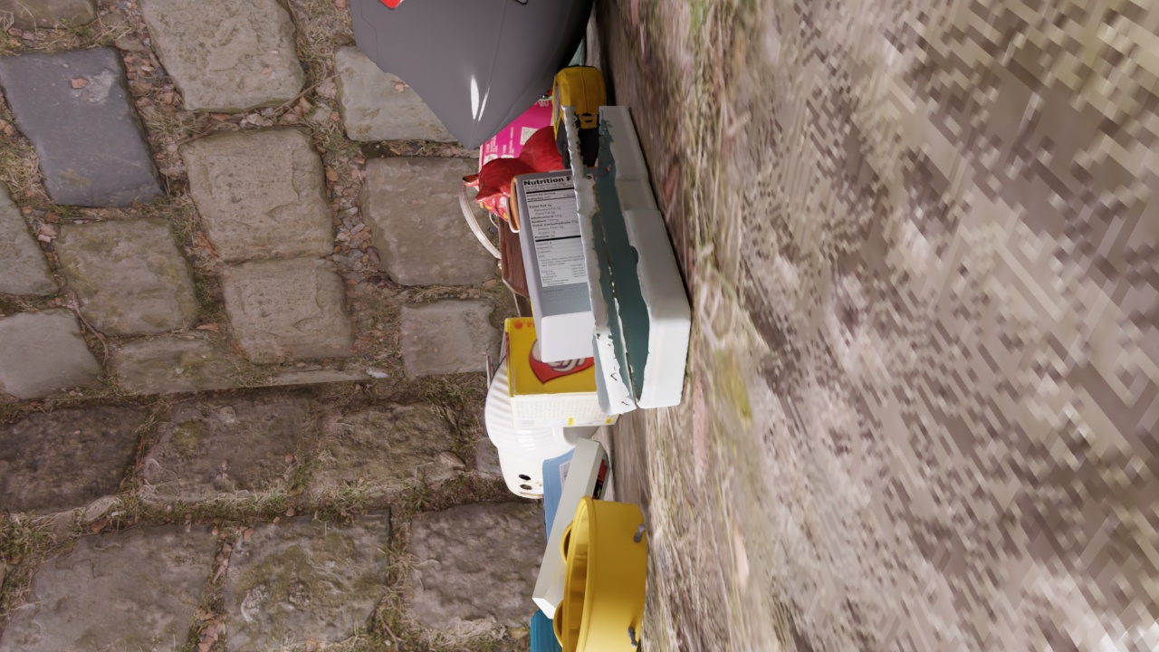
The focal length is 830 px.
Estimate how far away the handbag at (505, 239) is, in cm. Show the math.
Opposite edges: (459, 186), (531, 314)
True size ≈ 18.3 cm
Apparent size = √((531 - 459)² + (314 - 186)²) = 147 px
Depth = focal length · true size / apparent size = 830 · 18.3 / 147 = 103.3 cm
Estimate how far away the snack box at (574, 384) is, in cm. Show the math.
Opposite edges: (512, 416), (617, 417)
True size ≈ 7.8 cm
Apparent size = √((617 - 512)² + (417 - 416)²) = 105 px
Depth = focal length · true size / apparent size = 830 · 7.8 / 105 = 61.7 cm
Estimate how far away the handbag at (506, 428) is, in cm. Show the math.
Opposite edges: (500, 346), (541, 496)
True size ≈ 18.2 cm
Apparent size = √((541 - 500)² + (496 - 346)²) = 156 px
Depth = focal length · true size / apparent size = 830 · 18.2 / 156 = 96.8 cm
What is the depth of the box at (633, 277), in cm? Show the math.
Opposite edges: (610, 106), (651, 408)
True size ≈ 16.6 cm
Apparent size = √((651 - 610)² + (408 - 106)²) = 305 px
Depth = focal length · true size / apparent size = 830 · 16.6 / 305 = 45.2 cm
